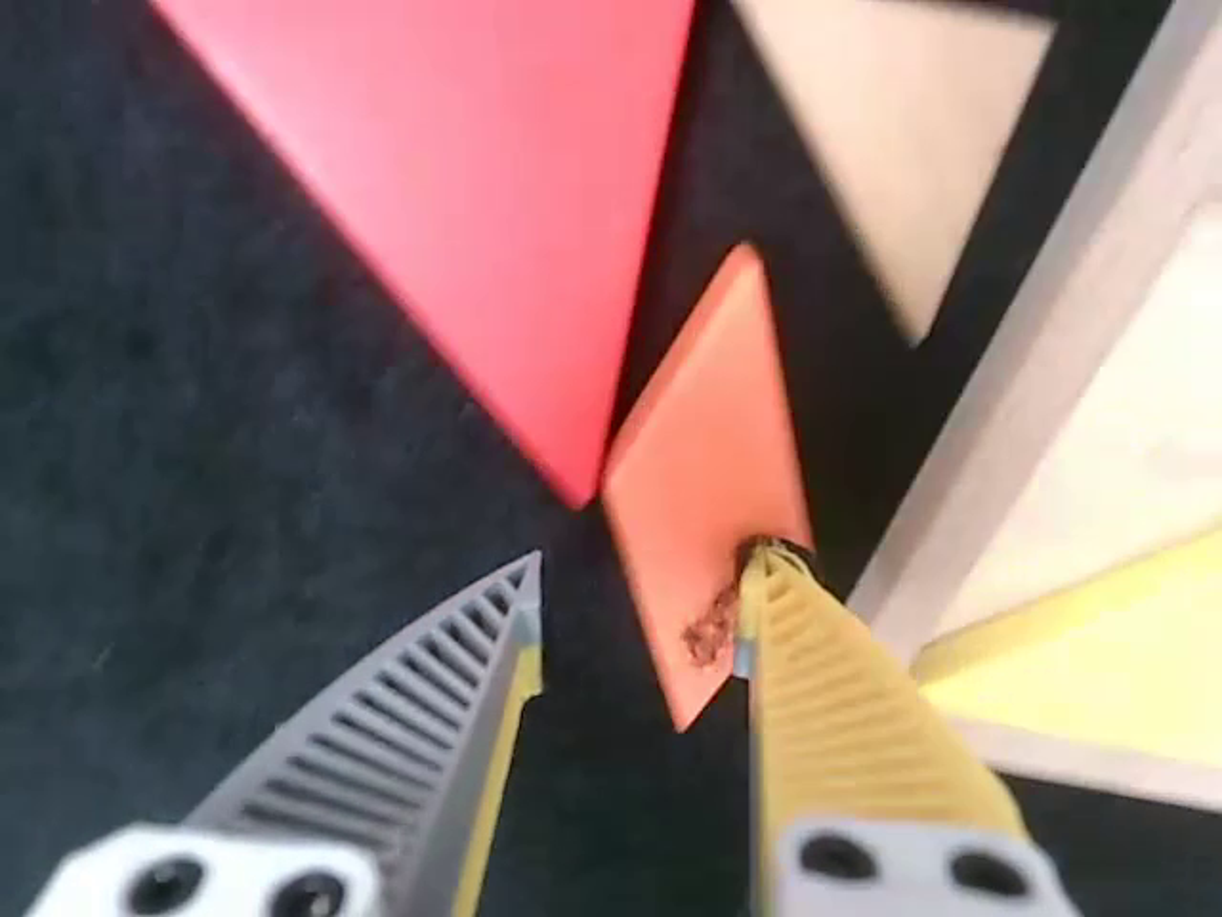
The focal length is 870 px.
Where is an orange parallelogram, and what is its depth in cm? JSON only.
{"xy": [697, 480], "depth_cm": 11.9}
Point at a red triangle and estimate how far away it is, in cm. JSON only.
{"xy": [461, 191], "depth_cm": 9.8}
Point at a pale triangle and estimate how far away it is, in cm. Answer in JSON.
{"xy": [900, 136], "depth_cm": 9.6}
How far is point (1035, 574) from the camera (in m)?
0.124
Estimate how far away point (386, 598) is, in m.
0.130
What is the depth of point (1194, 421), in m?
0.112
